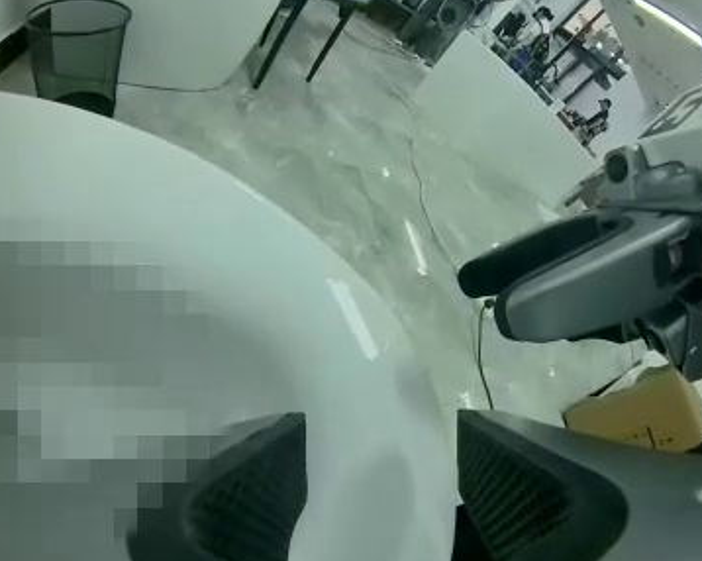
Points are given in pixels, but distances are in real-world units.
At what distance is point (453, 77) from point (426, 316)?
1666mm

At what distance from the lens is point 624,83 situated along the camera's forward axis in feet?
11.068

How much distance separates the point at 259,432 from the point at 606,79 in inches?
274.33

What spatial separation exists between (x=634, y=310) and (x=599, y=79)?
6.831m

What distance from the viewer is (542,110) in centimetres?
138.7

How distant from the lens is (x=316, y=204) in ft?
2.626

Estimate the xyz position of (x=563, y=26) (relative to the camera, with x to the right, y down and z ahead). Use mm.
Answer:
(3202, -3999, 3011)

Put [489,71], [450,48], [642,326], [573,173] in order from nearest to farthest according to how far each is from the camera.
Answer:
[642,326], [489,71], [450,48], [573,173]

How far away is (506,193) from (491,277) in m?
1.863

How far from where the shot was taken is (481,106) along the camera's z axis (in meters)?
1.442

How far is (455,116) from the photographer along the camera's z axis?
5.187 ft

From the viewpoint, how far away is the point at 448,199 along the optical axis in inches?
48.11

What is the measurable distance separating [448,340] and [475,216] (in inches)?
29.18

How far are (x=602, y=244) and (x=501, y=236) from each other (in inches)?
54.72

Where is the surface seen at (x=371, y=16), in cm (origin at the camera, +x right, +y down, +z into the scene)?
(15.2, -294.0, 263.2)

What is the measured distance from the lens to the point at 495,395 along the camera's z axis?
2.554 feet

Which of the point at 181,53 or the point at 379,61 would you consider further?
the point at 379,61

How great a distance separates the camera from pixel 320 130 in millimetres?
1004

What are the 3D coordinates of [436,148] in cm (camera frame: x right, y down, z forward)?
(45.2, -72.1, 147.5)

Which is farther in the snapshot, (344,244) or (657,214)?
(344,244)

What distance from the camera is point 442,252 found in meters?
0.996

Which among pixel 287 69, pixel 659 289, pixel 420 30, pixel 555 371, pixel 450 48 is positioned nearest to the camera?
pixel 659 289

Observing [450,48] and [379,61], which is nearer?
[450,48]
